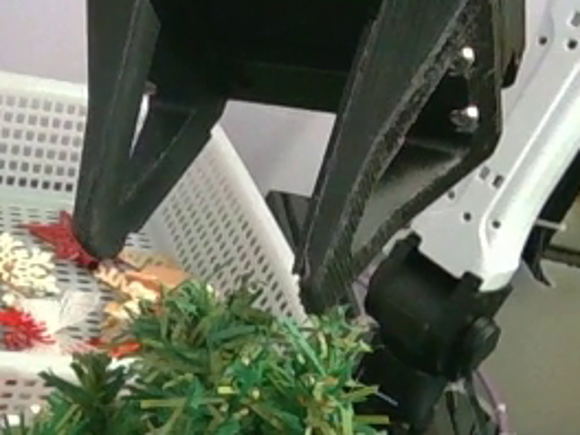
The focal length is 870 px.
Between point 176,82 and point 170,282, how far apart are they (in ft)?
1.440

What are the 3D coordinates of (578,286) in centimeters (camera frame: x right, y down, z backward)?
(30.7, 7.4, -97.1)

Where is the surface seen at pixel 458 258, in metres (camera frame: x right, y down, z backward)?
(0.106, 0.026, -0.572)

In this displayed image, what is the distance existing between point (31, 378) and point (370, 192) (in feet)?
0.976

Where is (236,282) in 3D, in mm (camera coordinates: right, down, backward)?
(-41, 48, -639)

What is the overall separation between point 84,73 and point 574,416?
1.748 ft

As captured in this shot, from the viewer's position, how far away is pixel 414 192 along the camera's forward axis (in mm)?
211

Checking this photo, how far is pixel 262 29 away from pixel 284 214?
647 mm

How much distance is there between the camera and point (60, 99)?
71.2cm

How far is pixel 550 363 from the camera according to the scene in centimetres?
81.9

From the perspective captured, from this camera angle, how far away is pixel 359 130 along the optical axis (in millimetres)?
183

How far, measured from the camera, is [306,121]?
88.1cm

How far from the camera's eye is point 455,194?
0.567 meters

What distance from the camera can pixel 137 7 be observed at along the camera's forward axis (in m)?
0.208

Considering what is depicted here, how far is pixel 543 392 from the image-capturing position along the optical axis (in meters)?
0.776

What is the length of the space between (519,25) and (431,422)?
1.583ft

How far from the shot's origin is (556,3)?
0.523 meters
